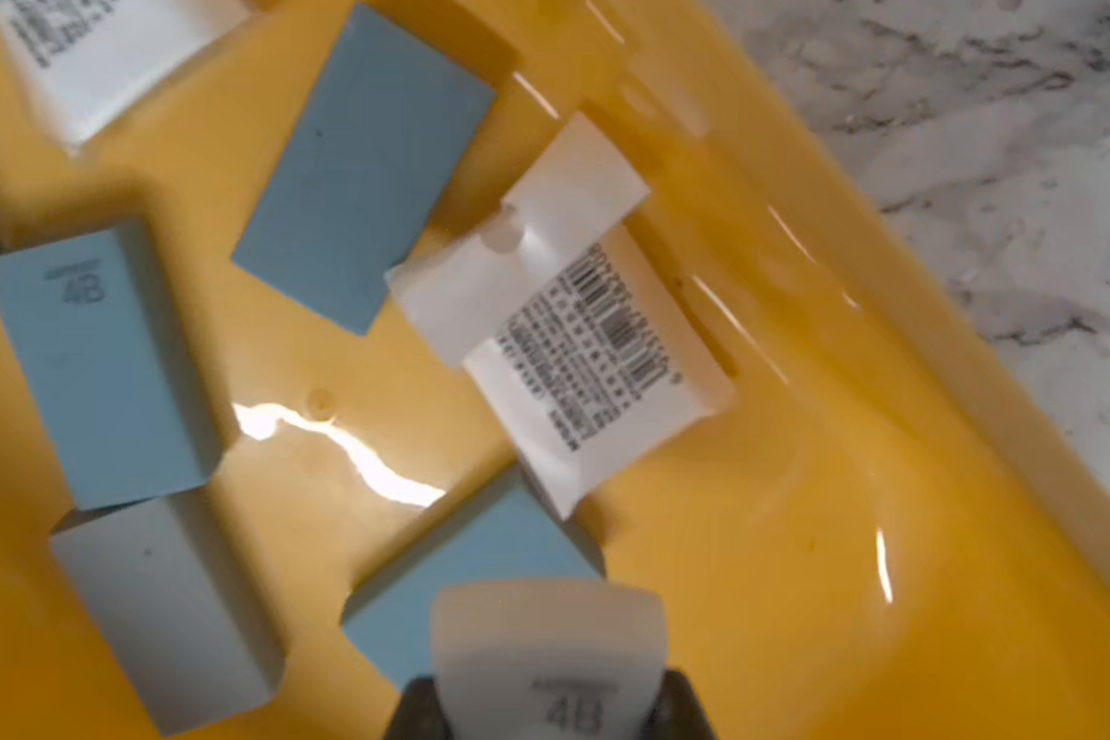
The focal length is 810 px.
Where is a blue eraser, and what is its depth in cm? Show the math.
Position in the image: (394, 107)
Edge pixels: (292, 297), (428, 45)
Span in the image = sqrt((428 - 292)^2 + (297 - 45)^2) = 286 px
Physical span ≈ 4.4 cm
Depth = focal length * physical span / span in the image = 810 * 4.4 / 286 = 12.5 cm
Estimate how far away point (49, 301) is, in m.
0.13
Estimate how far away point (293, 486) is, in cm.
15.4
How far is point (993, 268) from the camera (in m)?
0.14
